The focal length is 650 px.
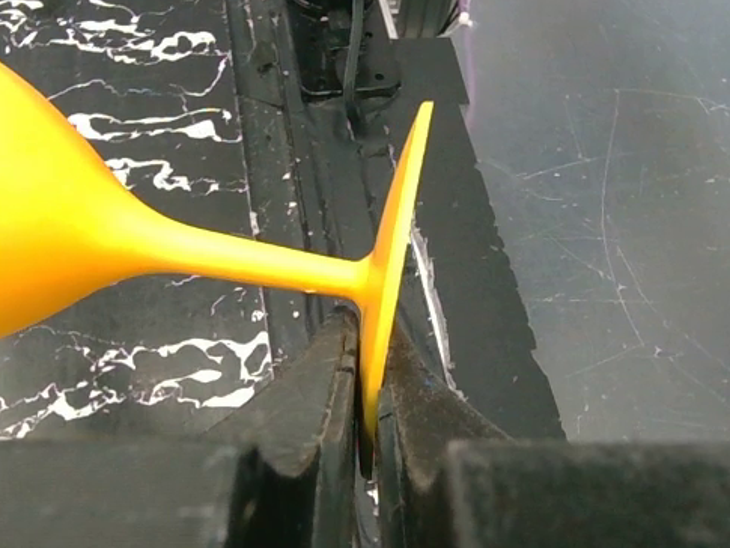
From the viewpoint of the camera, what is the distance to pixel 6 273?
0.120 m

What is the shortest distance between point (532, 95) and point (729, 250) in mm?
167

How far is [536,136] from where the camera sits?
1.447 ft

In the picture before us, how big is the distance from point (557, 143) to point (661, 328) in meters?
0.141

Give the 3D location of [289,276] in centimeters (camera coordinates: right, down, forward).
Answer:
(-1.5, 0.0, 13.1)

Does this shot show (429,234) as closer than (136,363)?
No

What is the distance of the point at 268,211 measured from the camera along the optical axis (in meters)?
0.401

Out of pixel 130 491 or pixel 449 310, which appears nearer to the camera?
pixel 130 491

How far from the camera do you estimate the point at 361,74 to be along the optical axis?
44.3cm

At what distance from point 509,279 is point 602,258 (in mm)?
65

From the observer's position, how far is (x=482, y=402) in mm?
354

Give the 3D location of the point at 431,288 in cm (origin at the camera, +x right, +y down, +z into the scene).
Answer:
(3.9, 0.8, 38.3)

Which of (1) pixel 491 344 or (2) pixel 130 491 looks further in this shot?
(1) pixel 491 344

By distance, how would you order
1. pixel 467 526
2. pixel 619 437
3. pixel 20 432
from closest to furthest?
1. pixel 467 526
2. pixel 20 432
3. pixel 619 437

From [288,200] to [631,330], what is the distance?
221 millimetres

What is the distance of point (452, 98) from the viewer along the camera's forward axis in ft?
1.468

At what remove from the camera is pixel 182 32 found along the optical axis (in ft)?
1.496

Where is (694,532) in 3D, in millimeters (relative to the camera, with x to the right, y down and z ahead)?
(16, 12, 31)

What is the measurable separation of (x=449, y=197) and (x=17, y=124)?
314 millimetres

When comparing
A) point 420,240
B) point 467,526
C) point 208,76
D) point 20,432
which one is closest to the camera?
point 467,526

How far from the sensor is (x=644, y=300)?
39.3 centimetres

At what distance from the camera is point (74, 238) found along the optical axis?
0.124m

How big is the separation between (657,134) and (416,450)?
44.6 centimetres
